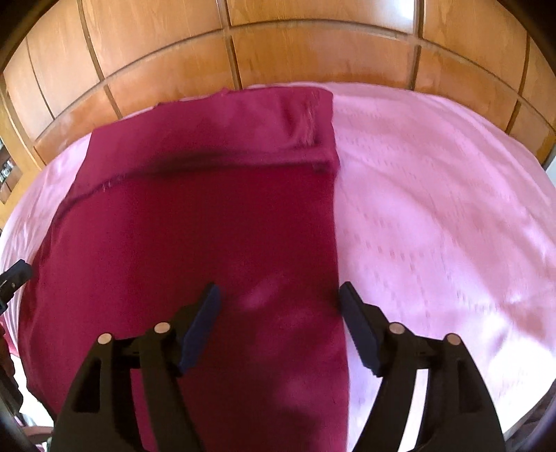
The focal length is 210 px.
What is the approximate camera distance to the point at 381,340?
0.231 feet

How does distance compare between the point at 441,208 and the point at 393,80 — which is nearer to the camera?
the point at 441,208

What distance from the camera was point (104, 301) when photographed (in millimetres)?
130

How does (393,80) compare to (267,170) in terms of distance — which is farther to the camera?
(393,80)

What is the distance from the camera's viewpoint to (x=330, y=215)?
157 millimetres

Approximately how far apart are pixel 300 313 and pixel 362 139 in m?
0.19

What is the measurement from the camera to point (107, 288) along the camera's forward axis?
5.33 inches

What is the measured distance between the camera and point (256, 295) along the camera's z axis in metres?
0.13

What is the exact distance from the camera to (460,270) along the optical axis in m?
0.12

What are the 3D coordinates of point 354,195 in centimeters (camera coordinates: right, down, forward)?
(6.4, -3.0, 16.8)

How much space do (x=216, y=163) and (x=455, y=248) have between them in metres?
0.23

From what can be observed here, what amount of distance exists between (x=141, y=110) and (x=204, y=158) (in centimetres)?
45.9

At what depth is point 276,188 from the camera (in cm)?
17.1

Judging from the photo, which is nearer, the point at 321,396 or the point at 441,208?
the point at 321,396

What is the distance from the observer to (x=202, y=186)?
0.585ft

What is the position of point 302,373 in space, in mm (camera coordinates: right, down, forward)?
(14, 82, 104)

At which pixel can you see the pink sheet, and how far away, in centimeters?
(433, 215), 15.2 centimeters

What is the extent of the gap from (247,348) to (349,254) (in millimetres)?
91
